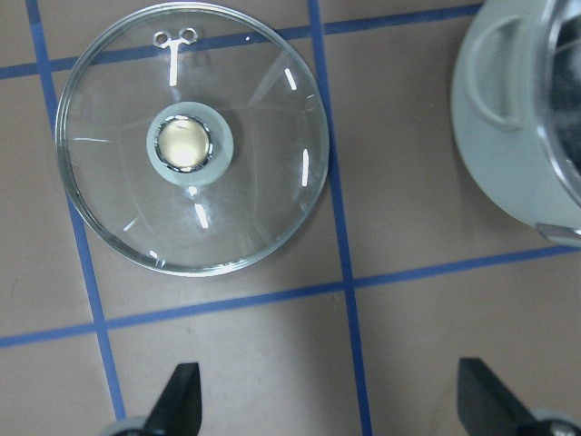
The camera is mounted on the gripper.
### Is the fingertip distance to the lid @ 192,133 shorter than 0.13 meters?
no

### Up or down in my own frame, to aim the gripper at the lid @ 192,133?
up

